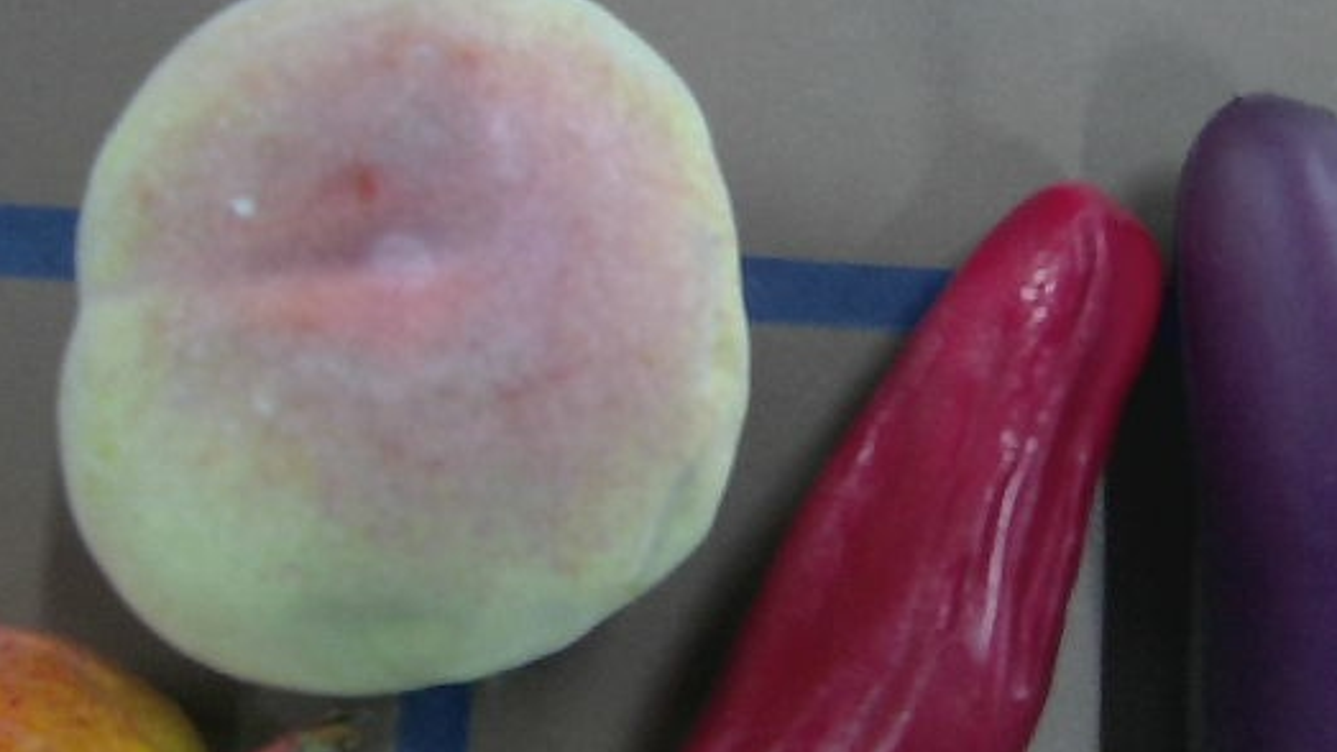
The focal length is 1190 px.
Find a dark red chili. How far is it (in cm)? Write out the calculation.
Location: (890, 666)
Endpoints: (823, 476), (1064, 600)
Apparent size = √((1064 - 823)² + (600 - 476)²) = 271 px
Actual size ≈ 3.6 cm
Depth = focal length · actual size / apparent size = 1190 · 3.6 / 271 = 15.8 cm
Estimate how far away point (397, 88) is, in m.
0.110
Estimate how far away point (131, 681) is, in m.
0.136
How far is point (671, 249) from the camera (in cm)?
11.6
